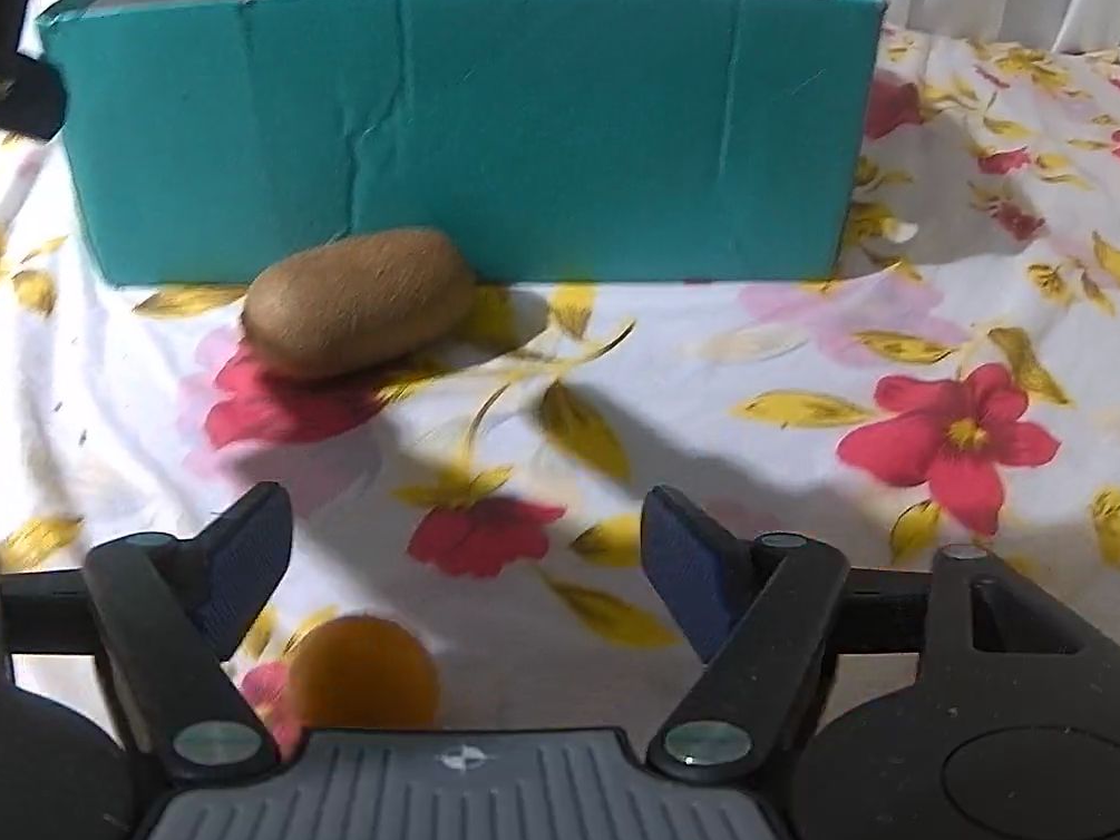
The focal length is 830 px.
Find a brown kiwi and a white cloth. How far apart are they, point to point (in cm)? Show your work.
Brown kiwi: at (358, 303), depth: about 24.0 cm
White cloth: at (954, 420), depth: about 22.7 cm
Gap in the image plane: about 18.8 cm
Depth gap = 24.0 - 22.7 = 1.3 cm
Distance = sqrt(gap in the image plane^2 + depth gap^2) = sqrt(18.8^2 + 1.3^2) = 18.8 cm
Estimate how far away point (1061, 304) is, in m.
0.27
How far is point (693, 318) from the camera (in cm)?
27.4
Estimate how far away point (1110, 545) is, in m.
0.18
